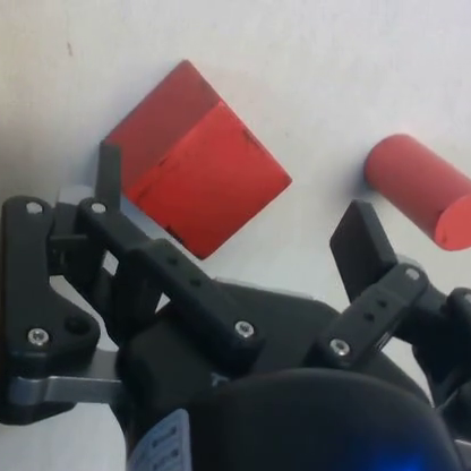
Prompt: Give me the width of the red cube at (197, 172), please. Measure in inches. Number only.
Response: 2.6

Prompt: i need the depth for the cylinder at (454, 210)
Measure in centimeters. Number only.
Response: 28.3

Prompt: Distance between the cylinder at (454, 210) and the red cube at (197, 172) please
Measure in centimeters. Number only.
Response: 11.0

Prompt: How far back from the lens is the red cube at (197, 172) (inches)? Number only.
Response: 10.1

